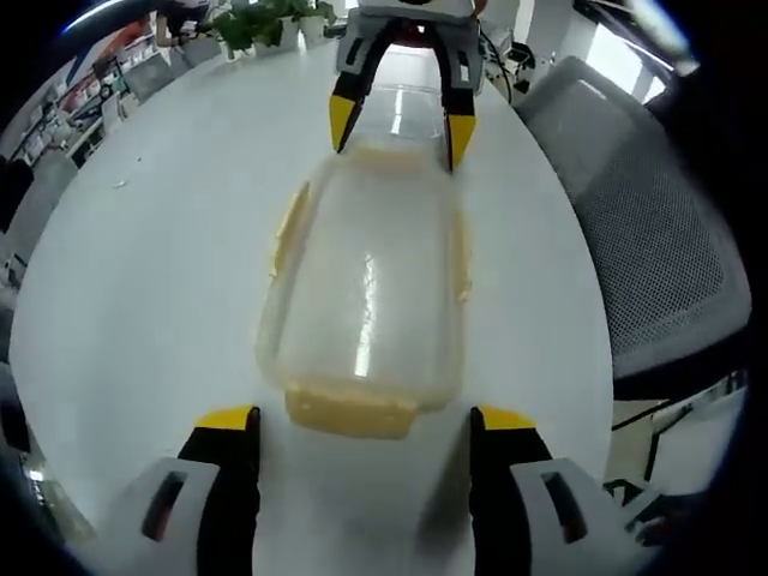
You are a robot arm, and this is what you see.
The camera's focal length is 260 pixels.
Operator: Planning a pinch grasp on the container at column 361, row 336: how wide is it? Don't use digits.
Robot: one hundred seventeen millimetres
Operator: Let me know the depth of the container at column 361, row 336. Don't use digits.
Robot: one hundred thirty-six millimetres
